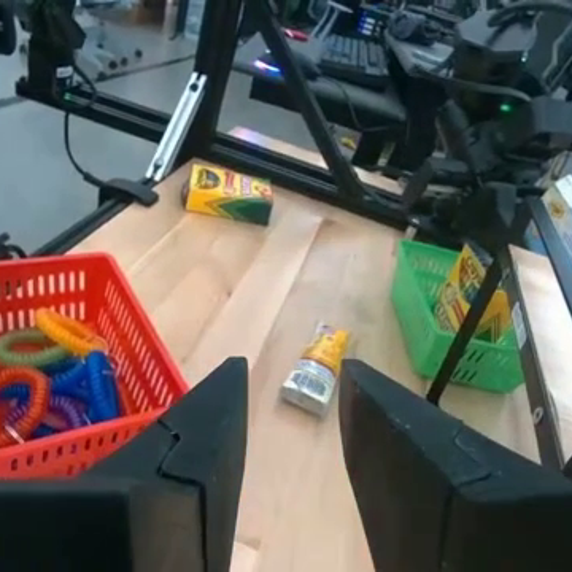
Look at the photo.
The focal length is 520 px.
What distance is the green slatted basket at (490, 372) from the camera at? roughly 42.1 cm
What's the depth of the box at (224, 193) in this frame? roughly 57.5 cm
